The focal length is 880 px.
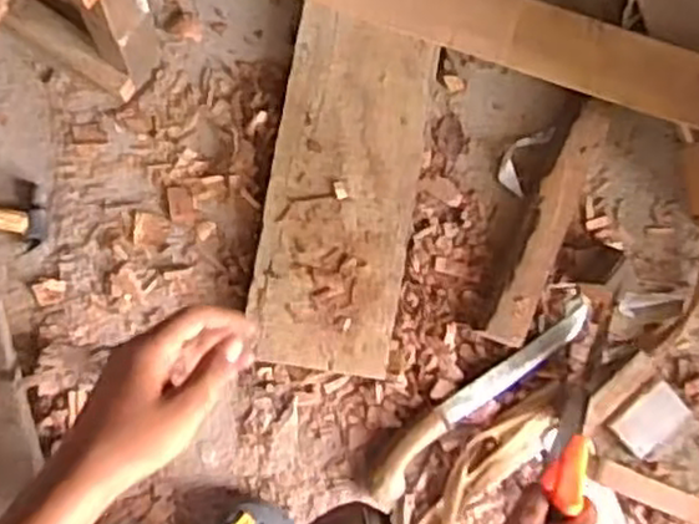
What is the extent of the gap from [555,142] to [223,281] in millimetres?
471

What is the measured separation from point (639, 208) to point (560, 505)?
632mm

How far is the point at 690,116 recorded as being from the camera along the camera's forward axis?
3.811 feet

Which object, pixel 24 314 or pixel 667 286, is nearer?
pixel 24 314

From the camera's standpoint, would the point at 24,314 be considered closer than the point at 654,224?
Yes

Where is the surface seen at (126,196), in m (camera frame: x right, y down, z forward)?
(-0.281, -0.083, 1.122)

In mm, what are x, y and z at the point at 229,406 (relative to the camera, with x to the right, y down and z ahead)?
(-150, 182, 1116)

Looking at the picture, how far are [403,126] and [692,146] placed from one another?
401 mm

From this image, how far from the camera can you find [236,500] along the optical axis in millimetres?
1106

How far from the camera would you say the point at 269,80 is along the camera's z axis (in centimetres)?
115.1

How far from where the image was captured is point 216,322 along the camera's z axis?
56.8 centimetres

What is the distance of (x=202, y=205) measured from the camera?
44.55 inches

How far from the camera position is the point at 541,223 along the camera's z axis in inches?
45.32

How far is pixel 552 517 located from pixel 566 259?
21.35 inches

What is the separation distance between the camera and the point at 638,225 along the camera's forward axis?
3.947 feet

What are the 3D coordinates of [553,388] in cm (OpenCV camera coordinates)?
(26.4, 16.4, 113.1)

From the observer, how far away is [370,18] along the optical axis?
114.7 cm

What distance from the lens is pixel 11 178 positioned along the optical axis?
3.669ft

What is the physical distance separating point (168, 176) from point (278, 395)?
1.022 ft

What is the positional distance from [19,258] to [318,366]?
1.280 ft
